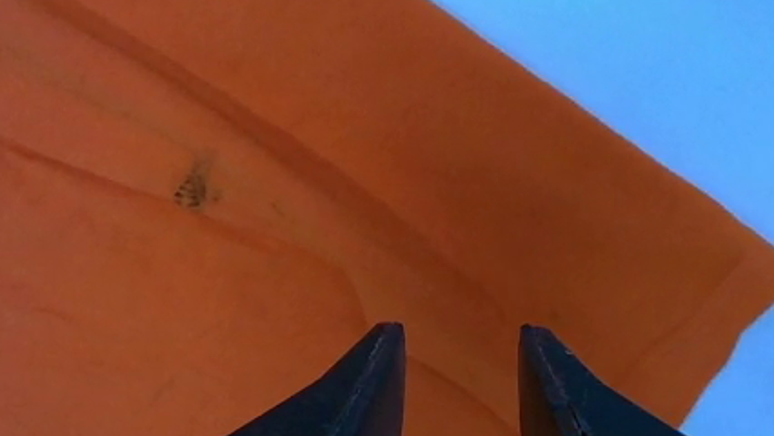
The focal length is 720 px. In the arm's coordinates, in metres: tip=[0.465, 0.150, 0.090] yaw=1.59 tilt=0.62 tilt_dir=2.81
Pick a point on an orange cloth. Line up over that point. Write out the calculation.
Orange cloth: pixel (128, 40)
Spot straight below the gripper: (399, 233)
Offset right in the picture ≈ -0.073 m
Offset up in the picture ≈ 0.060 m
Picture right, in the arm's axes = (cos(yaw), sin(yaw)) = (cos(1.59), sin(1.59)) = (-0.019, 1.000)
Picture up, in the arm's axes = (-sin(yaw), cos(yaw)) = (-1.000, -0.019)
Move = offset right × picture right + offset up × picture up = -0.073 × (-0.019, 1.000) + 0.060 × (-1.000, -0.019) = (-0.059, -0.074) m
New position = tip + move = (0.465, 0.150) + (-0.059, -0.074) = (0.406, 0.076) m
Length of the move = √((-0.059)² + (-0.074)²) = 0.095 m
Already lined up (within 0.02 m)? 0.095 ≥ 0.02, so no
